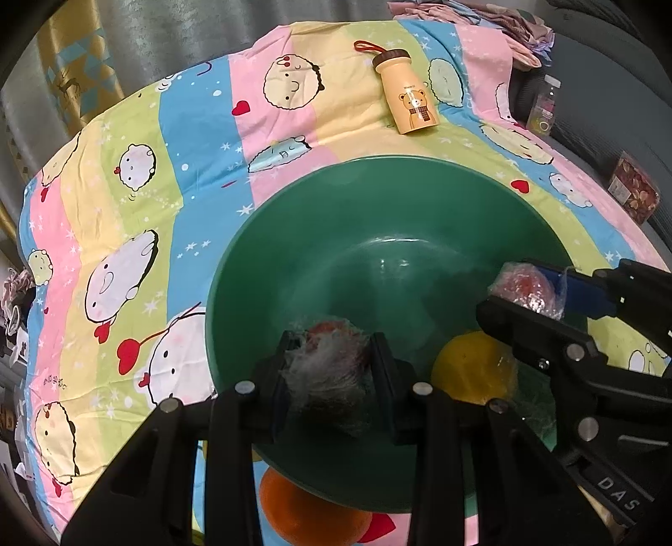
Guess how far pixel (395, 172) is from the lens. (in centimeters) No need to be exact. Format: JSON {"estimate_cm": 18}
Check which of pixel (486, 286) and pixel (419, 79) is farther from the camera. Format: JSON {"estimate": "pixel (419, 79)"}
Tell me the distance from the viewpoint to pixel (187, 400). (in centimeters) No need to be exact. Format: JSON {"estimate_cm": 16}
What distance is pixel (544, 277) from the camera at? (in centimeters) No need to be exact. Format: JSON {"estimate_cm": 9}
